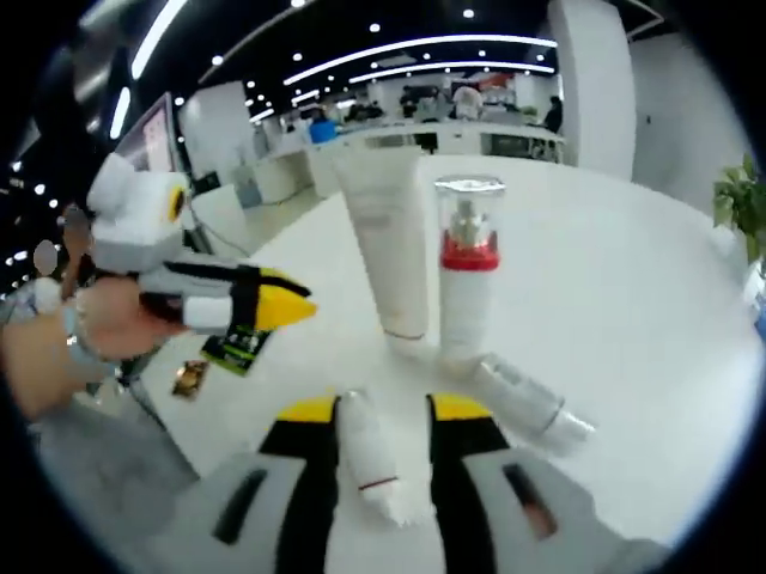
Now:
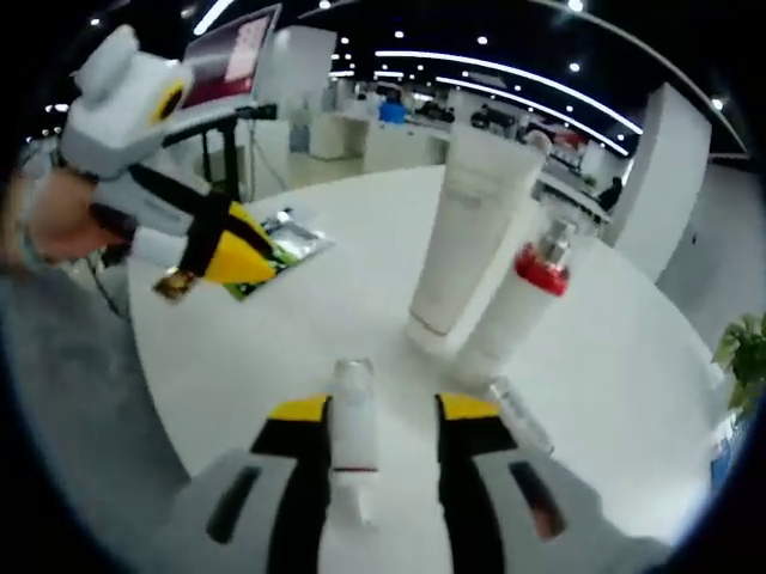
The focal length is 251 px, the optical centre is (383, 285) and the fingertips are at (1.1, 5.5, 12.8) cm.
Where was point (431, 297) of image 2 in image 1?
[392, 313]
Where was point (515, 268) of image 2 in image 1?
[443, 264]
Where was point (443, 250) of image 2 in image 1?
[380, 271]
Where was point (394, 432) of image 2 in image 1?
[399, 439]
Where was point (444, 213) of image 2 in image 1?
[364, 242]
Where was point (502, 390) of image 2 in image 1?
[492, 364]
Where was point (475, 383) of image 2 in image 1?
[463, 371]
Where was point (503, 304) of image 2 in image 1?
[449, 298]
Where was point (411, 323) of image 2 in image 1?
[389, 338]
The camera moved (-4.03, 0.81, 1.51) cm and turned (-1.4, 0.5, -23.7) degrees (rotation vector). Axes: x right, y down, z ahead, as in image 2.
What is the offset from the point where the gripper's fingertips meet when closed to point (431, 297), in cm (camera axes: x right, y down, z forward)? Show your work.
Match in image 1: (392, 313)
Lens distortion: small
Without the rotation = (392, 313) rotated by (1.4, -0.5, 23.7) degrees = (379, 308)
Shift in x = 379 - 431 = -52 px
Pixels from centre = 379 - 383 = -4 px
Depth = (focal length * move right - pixels from centre * move ahead) / shift = (251 * (-4.03) - (-4) * 1.51) / (-52) = (-1011.53 - (-6.04)) / (-52) = -1005.49 / (-52) = 19.3 cm
Right of the camera = (x - centre x) * depth / focal length = (431 - 383) * 19.3 / 251 = 3.7 cm
Down from the camera = (y - centre y) * depth / focal length = (297 - 285) * 19.3 / 251 = 0.9 cm
Offset = (right, down, depth) - fingertips = (3.7, 0.9, 19.3) - (1.1, 5.5, 12.8) = (2.6, -4.6, 6.5) cm
Between the fingers? no
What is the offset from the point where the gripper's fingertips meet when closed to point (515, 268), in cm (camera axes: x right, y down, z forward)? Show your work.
Match in image 1: (443, 264)
Lens distortion: too large to triangulate
Depth: about 13.5 cm
Right of the camera: about 7.8 cm
Down from the camera: about -1.0 cm
Offset = (right, down, depth) - fingertips = (7.8, -1.0, 13.5) - (1.1, 5.5, 12.8) = (6.7, -6.5, 0.7) cm
Between the fingers? no
